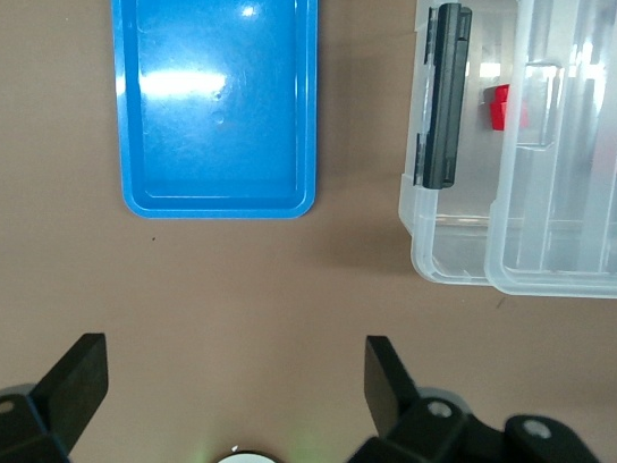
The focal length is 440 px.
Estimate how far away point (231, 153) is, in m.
0.618
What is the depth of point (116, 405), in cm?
69.0
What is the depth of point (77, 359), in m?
0.131
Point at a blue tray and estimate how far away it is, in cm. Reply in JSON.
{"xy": [216, 38], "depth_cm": 59.1}
